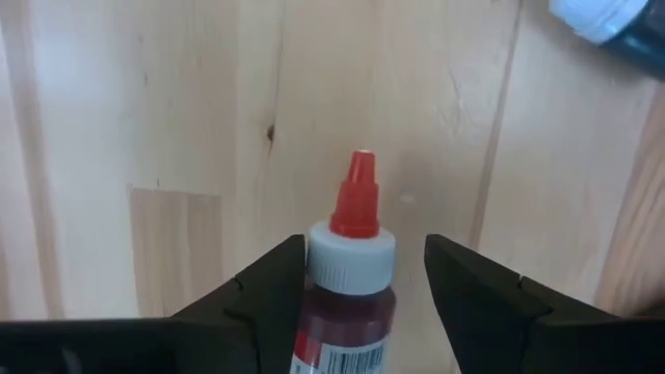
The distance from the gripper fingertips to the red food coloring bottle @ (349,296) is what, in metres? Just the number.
0.020
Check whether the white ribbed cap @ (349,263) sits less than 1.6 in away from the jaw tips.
yes
